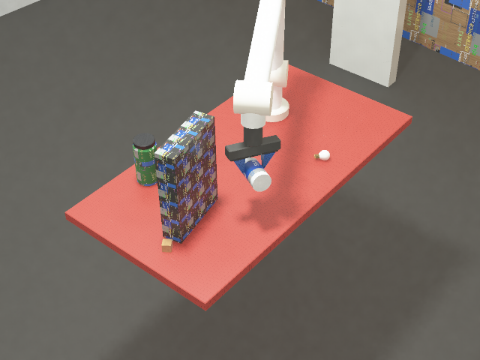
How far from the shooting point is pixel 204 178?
206.6 cm

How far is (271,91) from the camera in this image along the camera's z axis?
1.89 meters

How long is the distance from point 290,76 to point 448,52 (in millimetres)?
1974

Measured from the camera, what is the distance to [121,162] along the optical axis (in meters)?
3.68

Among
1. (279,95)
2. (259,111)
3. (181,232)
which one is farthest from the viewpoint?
(279,95)

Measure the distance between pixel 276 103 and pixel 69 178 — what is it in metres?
1.48

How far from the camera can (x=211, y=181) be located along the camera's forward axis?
211.3 cm

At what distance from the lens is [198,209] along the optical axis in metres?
2.09

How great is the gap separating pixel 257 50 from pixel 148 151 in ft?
1.39

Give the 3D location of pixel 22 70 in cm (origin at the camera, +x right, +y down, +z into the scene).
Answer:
(-120.2, -60.2, 429.2)

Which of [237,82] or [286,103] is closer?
[237,82]

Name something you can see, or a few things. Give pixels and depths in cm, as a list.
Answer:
- block [166, 245]: 202.3 cm
- jar [145, 158]: 216.5 cm

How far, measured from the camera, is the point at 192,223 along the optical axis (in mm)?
2084

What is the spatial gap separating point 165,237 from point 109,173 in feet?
5.26

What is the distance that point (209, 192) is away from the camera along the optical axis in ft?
6.97

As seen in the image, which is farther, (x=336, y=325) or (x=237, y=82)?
(x=336, y=325)

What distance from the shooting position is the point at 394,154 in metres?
3.71

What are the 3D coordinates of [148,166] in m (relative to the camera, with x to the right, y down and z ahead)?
(-0.258, -0.037, 2.185)
